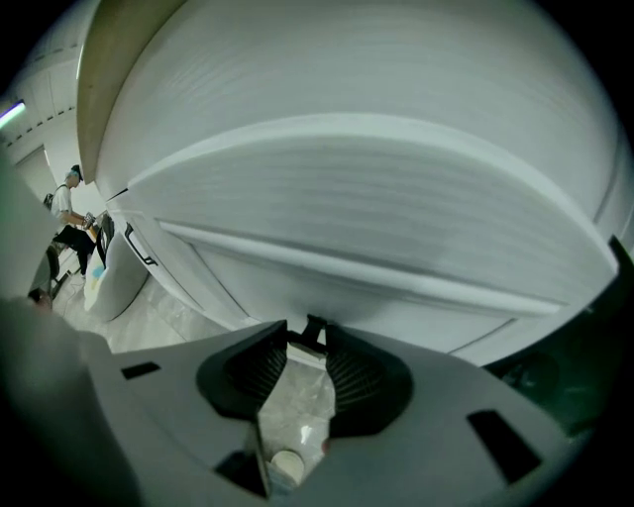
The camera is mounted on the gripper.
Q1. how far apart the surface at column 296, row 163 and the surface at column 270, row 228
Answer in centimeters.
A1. About 3.3 cm

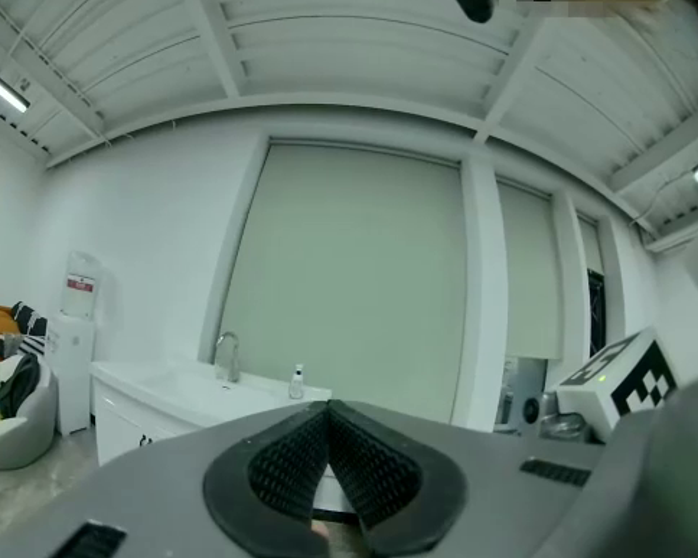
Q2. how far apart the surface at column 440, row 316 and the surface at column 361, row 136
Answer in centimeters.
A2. About 144.5 cm

